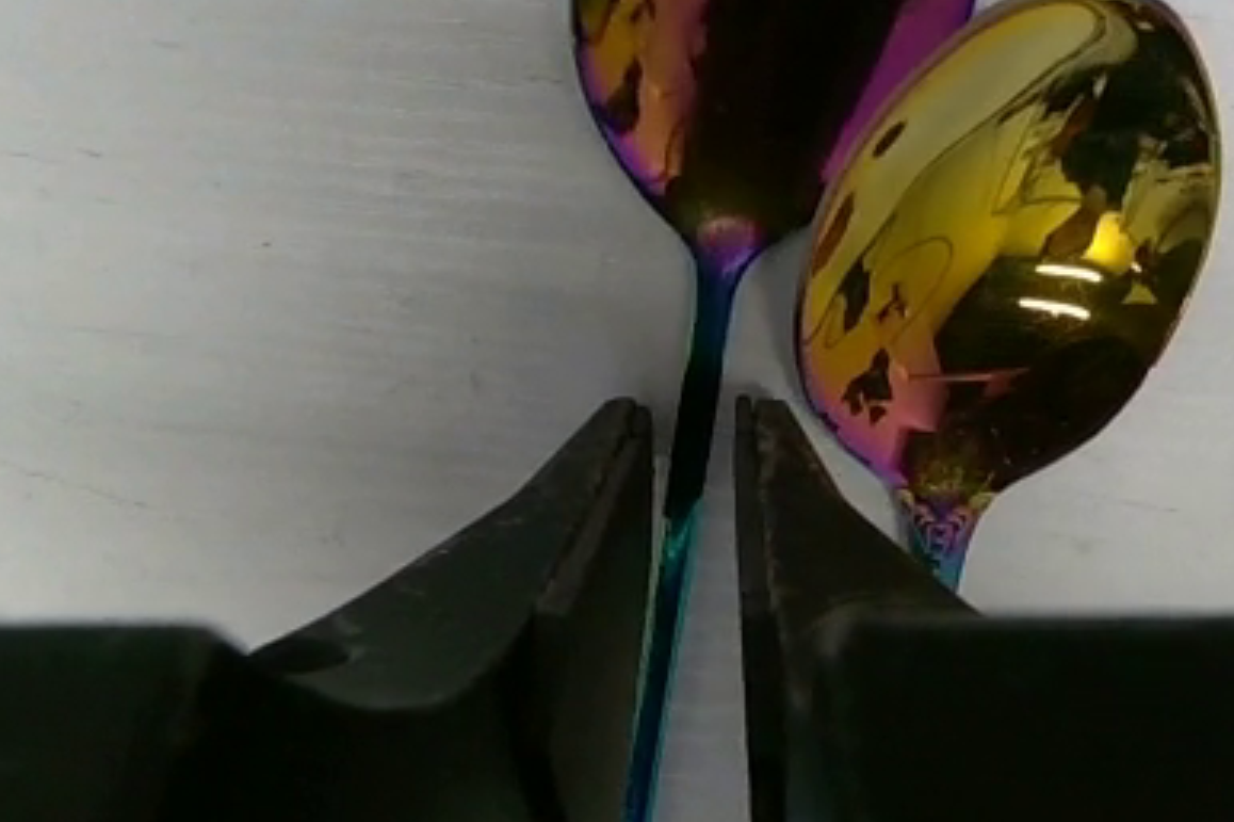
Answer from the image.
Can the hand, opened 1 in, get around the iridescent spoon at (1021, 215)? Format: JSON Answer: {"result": false}
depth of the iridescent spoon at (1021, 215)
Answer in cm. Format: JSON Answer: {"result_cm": 11.1}
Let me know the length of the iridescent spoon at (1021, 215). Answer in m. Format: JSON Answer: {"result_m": 0.053}
